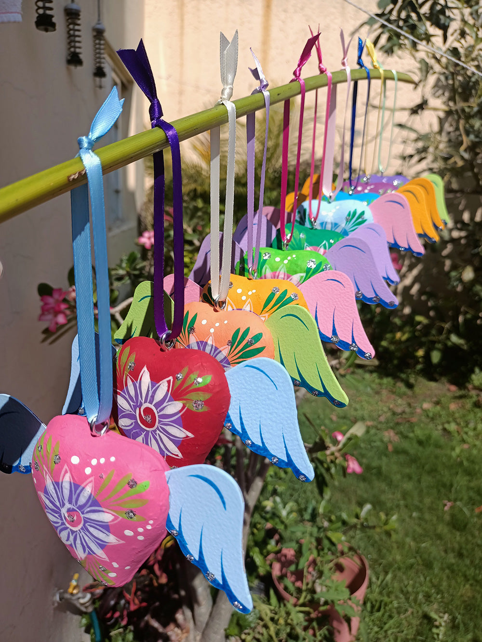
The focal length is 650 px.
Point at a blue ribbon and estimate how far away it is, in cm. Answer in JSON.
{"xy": [101, 269], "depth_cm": 34.3}
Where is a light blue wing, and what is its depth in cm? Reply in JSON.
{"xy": [210, 526], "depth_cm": 33.7}
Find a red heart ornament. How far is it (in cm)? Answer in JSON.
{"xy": [101, 497], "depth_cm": 34.9}
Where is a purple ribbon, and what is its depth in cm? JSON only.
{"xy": [155, 117], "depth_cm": 37.2}
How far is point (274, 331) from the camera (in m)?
0.439
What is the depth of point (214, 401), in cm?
36.6
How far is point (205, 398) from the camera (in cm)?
36.4
